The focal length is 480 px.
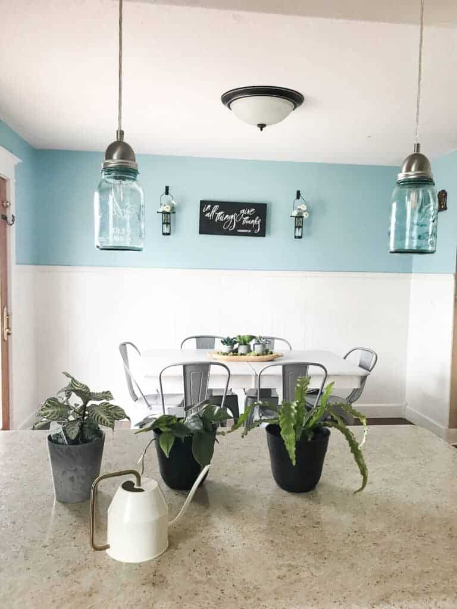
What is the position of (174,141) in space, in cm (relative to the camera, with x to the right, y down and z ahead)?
(-44, -132, 392)

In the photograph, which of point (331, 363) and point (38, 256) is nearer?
point (331, 363)

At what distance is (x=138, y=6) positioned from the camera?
1.88 meters

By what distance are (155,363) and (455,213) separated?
2721mm

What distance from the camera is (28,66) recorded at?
2.48 metres

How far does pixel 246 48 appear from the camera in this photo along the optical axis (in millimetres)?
2242

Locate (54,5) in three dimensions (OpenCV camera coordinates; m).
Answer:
(-0.68, -1.17, 1.90)

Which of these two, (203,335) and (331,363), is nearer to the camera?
(331,363)

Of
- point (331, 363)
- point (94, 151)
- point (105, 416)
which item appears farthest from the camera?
point (94, 151)

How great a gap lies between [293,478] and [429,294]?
12.0 ft

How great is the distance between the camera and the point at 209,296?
4.54m

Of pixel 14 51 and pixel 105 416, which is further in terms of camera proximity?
pixel 14 51

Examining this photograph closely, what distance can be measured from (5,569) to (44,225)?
3859mm

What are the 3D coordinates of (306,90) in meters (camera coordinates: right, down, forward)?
(0.44, -1.21, 2.73)

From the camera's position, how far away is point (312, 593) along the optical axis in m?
0.85

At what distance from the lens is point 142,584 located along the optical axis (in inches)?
33.9

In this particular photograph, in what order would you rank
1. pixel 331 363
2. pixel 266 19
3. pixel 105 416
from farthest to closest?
pixel 331 363 → pixel 266 19 → pixel 105 416

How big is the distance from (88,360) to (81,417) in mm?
3452

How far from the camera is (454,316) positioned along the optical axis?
158 inches

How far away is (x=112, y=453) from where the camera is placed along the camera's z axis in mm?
1471

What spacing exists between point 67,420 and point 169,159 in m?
3.66

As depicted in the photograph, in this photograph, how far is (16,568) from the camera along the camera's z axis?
0.90m

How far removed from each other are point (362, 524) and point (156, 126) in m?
3.13
